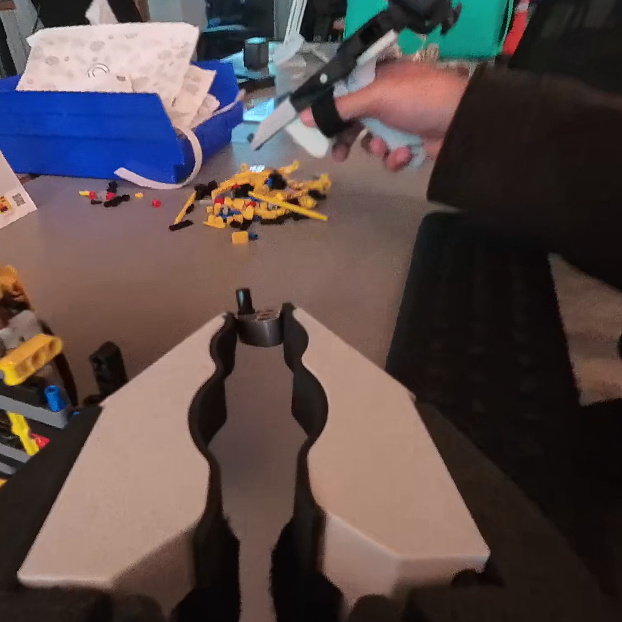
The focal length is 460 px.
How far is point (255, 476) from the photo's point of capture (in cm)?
22.4

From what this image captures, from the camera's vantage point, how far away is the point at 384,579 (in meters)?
0.063

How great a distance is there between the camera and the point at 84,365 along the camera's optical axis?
0.292m

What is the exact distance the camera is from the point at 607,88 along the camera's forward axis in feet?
3.614

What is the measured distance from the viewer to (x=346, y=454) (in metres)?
0.082

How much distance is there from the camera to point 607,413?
29.5 cm

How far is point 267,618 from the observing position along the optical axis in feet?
0.555

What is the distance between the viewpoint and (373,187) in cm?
55.6

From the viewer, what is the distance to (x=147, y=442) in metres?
0.081

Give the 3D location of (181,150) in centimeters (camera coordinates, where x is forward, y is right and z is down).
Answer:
(54.6, -15.6, -18.2)
